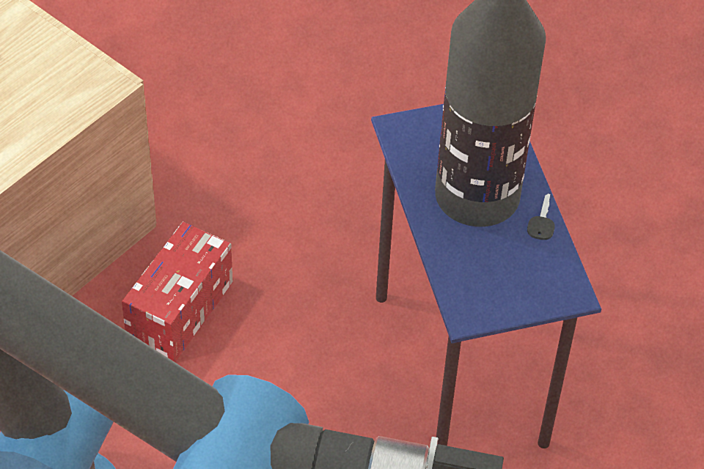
Camera-to-point (139, 233) range?
A: 10 ft
B: 7 ft
Answer: B
depth from camera for the box at (178, 290)
A: 7 ft
B: 14 ft
Answer: A
Give me the range from the camera to the key at (541, 223).
A: 6 ft
B: 2 ft
C: 3 ft
Answer: A
What depth does the camera see point (405, 462) at?
A: 5 ft
B: 8 ft
Answer: A
How much is the distance from point (379, 190) to point (405, 462)?
A: 1 ft
B: 2 ft
Answer: B
Guess how far point (339, 306) is from the lens.
A: 7 ft
B: 4 ft
Answer: A
distance camera point (66, 393)
A: 10 ft
B: 17 ft
C: 6 ft
D: 29 ft
Answer: C
what is distance of point (379, 190) to the camera
A: 4 ft
B: 2 ft
C: 7 ft
Answer: C
